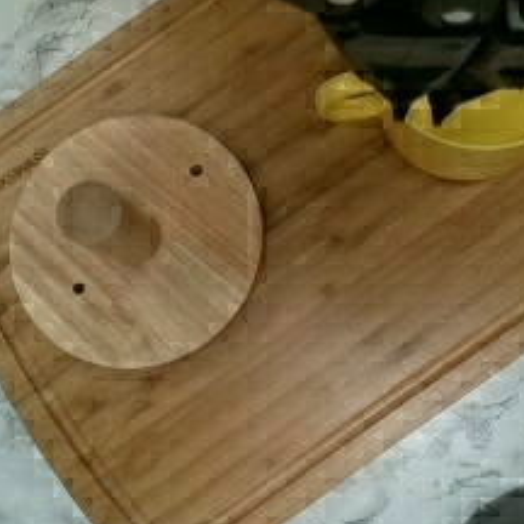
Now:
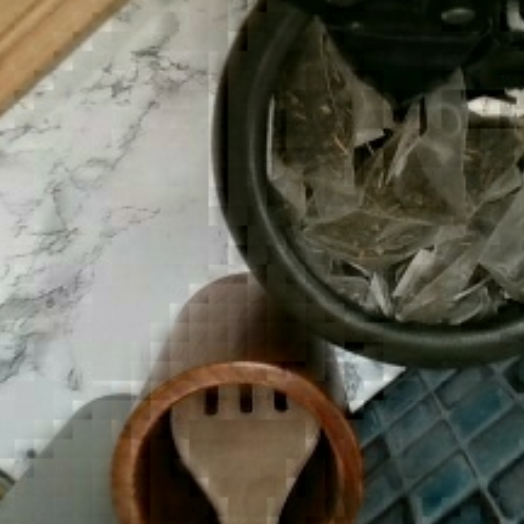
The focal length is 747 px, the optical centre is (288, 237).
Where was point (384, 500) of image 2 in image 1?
out of view
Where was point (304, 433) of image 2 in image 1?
out of view
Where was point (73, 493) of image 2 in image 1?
out of view
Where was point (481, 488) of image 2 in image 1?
out of view
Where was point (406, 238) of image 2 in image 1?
out of view
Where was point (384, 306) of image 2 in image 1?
out of view
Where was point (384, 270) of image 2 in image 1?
out of view
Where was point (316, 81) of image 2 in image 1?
out of view
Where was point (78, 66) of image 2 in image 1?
out of view
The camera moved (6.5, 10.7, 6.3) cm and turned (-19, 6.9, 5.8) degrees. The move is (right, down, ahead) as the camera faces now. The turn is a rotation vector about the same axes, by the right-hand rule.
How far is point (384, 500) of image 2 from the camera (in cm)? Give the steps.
Same point in image 1: out of view, so can't triangulate
Estimated depth ≈ 35.0 cm
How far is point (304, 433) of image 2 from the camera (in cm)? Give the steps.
Same point in image 1: out of view, so can't triangulate
Estimated depth ≈ 31.2 cm
